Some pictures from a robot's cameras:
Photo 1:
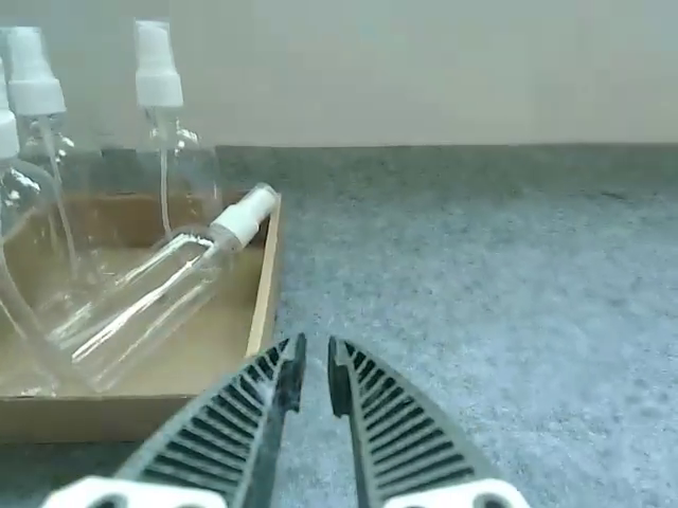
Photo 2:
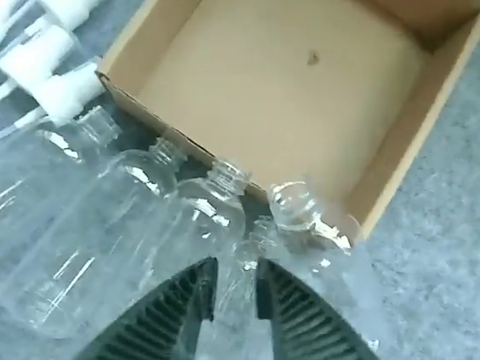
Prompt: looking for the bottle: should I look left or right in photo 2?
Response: Left

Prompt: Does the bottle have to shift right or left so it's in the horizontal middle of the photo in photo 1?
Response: Right

